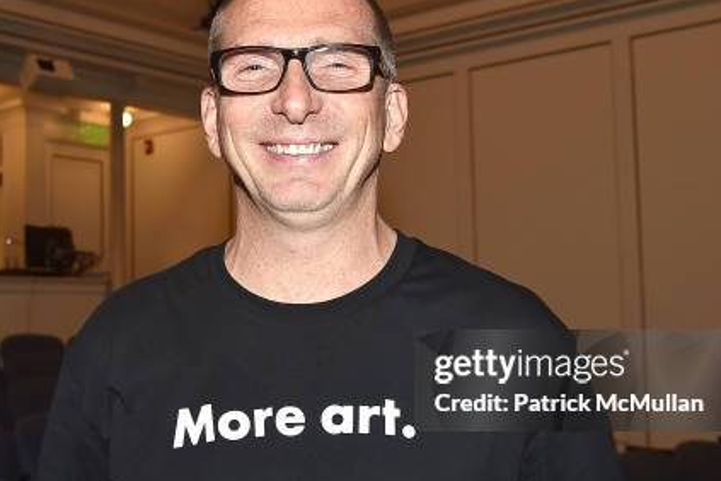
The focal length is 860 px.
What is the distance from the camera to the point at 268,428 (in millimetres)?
877

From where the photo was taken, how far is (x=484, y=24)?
618 centimetres

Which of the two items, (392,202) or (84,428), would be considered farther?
(392,202)

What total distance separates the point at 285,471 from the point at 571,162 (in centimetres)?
541

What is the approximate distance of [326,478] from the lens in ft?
2.83

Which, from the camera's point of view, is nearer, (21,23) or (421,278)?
(421,278)

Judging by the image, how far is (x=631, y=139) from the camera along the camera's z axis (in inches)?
226

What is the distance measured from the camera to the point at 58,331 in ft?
21.5

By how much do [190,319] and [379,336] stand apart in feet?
0.69

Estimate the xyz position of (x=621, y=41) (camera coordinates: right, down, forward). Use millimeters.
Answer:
(1713, -1305, 5770)

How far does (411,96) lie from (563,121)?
4.27 ft

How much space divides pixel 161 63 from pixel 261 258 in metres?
6.23

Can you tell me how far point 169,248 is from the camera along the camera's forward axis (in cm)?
862

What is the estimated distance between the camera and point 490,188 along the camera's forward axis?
252 inches

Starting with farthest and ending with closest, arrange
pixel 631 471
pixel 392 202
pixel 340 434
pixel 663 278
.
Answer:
pixel 392 202, pixel 663 278, pixel 631 471, pixel 340 434

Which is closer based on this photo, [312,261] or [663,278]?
[312,261]

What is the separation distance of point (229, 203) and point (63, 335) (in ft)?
7.13

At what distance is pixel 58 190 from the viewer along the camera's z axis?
8.64 m

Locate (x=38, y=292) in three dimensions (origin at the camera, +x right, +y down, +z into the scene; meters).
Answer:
(-2.47, 0.40, 6.45)

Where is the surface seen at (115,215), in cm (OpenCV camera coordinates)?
(-210, -21, 724)

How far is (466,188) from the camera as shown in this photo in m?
6.51

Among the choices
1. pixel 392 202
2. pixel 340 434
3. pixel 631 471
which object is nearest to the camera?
pixel 340 434

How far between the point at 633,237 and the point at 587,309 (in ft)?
1.86
